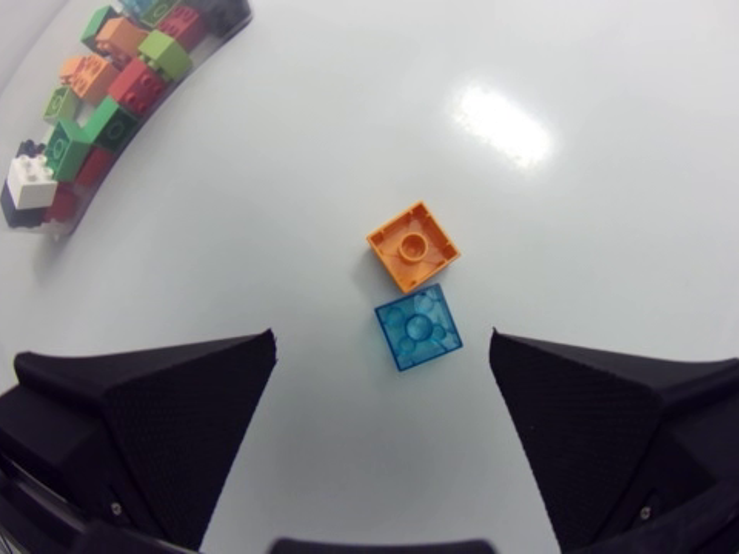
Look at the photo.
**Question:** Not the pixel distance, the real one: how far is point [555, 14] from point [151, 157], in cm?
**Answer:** 31.4 centimetres

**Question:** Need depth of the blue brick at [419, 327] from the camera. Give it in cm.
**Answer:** 15.7 centimetres

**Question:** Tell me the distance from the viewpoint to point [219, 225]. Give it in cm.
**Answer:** 18.8 centimetres

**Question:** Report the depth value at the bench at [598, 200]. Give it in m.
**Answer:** 0.173 metres

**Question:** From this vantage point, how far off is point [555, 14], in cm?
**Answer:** 18.1 centimetres

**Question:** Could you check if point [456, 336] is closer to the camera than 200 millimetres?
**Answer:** yes

